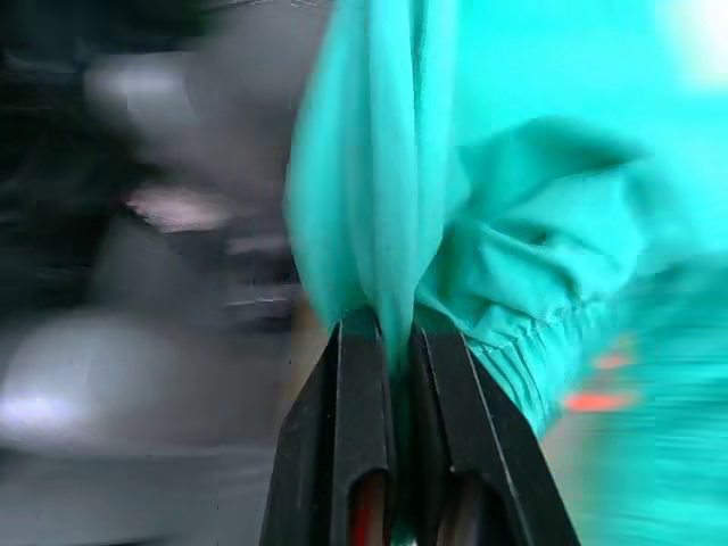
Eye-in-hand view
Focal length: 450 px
As far as I can tell, the gathered waistband seen at (532, 360) is ten centimetres from the camera.
Comparing the spot at pixel (327, 266) and the spot at pixel (151, 83), the smaller distance from the camera belongs to the spot at pixel (327, 266).
The z-distance from the camera to the spot at pixel (336, 276) is ten centimetres.
Between the spot at pixel (413, 373) and the spot at pixel (569, 289), the lens is nearest to the spot at pixel (413, 373).
The camera sees the spot at pixel (107, 363) at a depth of twenty-eight centimetres.
The depth at the spot at pixel (159, 123) is twenty-nine centimetres.
